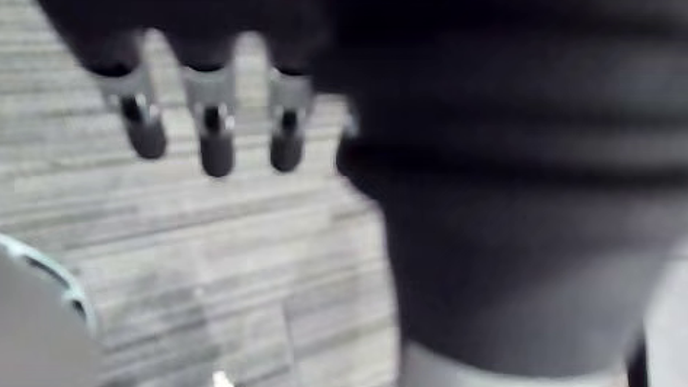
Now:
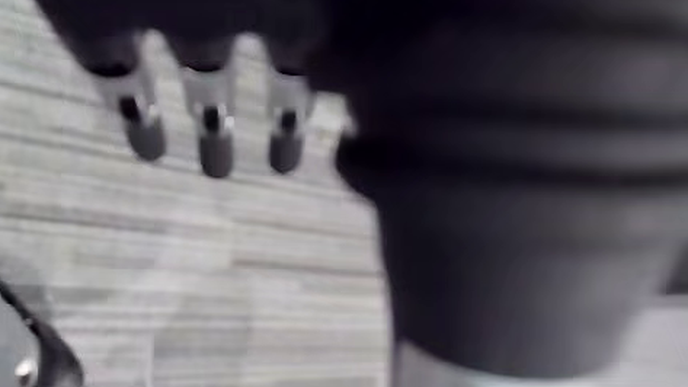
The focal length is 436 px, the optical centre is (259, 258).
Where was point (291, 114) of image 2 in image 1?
on the gripper
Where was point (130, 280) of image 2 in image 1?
[255, 260]
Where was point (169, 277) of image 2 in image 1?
[284, 248]
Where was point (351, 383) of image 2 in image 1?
hidden
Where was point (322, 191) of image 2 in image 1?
hidden
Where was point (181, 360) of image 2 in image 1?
[309, 315]
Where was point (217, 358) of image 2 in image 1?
[336, 306]
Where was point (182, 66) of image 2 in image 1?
on the gripper
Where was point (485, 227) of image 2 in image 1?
on the gripper
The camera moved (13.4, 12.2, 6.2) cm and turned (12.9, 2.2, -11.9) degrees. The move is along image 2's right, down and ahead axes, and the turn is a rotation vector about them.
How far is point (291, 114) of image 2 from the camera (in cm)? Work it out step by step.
Same point in image 1: it moves with the camera, so can't triangulate
Estimated depth ≈ 15.1 cm
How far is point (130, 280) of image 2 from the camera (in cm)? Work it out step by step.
Same point in image 1: (255, 260)
Lens distortion: small
Corrected for the turn = (255, 260) rotated by (-12.9, -2.2, 11.9) degrees = (227, 357)
Parallax in x = 227 - 130 = 97 px
Pixels from centre = 227 - 259 = -32 px
Depth = (focal length × move right - pixels from centre × move ahead) / parallax = (436 × 13.4 - (-32) × 6.2) / 97 = (5842.4 - (-198.4)) / 97 = 6040.8 / 97 = 62.3 cm
